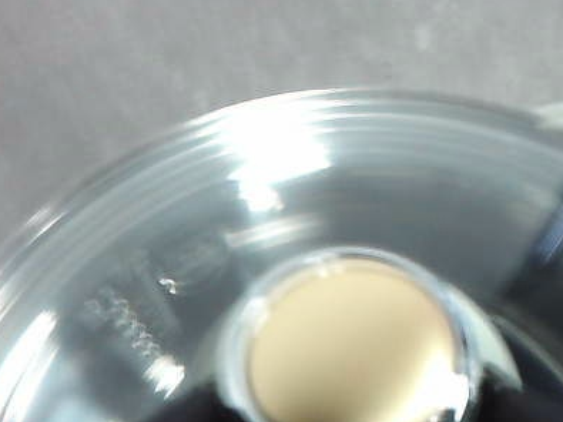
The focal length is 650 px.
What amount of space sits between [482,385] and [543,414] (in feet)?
0.063

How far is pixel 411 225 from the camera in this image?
0.206 metres

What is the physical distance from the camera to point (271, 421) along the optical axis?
115 millimetres

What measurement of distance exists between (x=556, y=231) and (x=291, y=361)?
0.364ft

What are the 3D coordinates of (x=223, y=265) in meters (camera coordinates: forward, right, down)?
(0.209, -0.019, 0.018)

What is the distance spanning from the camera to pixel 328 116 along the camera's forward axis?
21.9cm

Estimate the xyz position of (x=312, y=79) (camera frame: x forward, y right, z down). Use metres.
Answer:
(0.426, 0.021, -0.085)

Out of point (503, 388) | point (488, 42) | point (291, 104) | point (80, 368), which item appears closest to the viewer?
point (503, 388)

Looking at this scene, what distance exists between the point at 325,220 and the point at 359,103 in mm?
42

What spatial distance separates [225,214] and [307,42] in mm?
264

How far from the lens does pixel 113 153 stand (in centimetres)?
40.9

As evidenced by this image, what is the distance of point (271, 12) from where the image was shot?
468 mm

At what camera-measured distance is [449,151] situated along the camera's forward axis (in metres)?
0.207

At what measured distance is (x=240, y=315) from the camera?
130 mm

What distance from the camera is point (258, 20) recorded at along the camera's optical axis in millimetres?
464

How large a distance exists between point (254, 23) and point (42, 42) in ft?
0.477

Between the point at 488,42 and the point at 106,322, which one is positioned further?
the point at 488,42

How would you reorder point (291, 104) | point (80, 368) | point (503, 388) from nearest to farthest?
point (503, 388) → point (80, 368) → point (291, 104)

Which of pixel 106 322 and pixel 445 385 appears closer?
pixel 445 385

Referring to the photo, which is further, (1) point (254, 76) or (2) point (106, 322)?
(1) point (254, 76)

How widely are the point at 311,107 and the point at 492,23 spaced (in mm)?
268

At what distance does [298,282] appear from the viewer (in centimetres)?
12.9

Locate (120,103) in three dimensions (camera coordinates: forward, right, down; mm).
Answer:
(433, -101, -68)
